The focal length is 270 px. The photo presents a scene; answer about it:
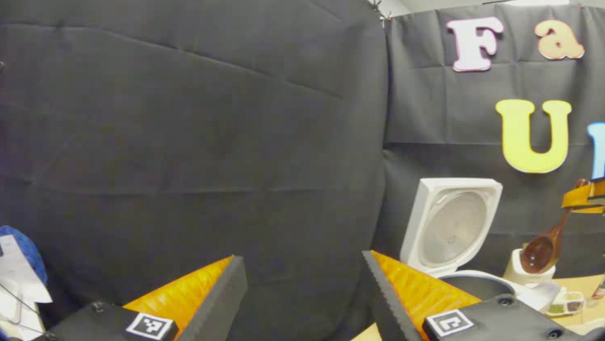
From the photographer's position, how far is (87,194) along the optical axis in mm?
465

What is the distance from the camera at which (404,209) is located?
3.631 feet

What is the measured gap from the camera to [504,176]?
2.713 ft

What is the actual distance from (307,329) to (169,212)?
946 millimetres

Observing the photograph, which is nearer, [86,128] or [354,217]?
[86,128]

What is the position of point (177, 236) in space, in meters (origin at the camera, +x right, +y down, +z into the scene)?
(-0.343, 0.215, 0.647)

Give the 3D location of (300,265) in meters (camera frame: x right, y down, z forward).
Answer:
(-0.005, 0.431, 0.978)

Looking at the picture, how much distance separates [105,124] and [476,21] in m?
1.615

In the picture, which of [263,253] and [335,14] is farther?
[335,14]

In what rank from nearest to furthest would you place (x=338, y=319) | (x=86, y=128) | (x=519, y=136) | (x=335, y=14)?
(x=86, y=128), (x=519, y=136), (x=335, y=14), (x=338, y=319)

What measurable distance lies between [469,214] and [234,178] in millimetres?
648

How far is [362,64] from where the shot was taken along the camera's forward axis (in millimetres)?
1153

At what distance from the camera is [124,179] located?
0.531m

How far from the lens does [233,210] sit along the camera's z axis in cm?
76.6

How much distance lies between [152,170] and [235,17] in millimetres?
582

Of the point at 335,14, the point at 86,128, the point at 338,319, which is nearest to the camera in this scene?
the point at 86,128

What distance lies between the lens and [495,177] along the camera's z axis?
85.4 centimetres

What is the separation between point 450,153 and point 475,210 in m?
0.574

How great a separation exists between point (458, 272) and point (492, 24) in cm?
128.4

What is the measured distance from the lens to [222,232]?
747 millimetres

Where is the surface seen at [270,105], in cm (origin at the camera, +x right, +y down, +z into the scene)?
(-10.4, -23.8, 81.8)

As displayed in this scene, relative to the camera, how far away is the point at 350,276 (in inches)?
47.80
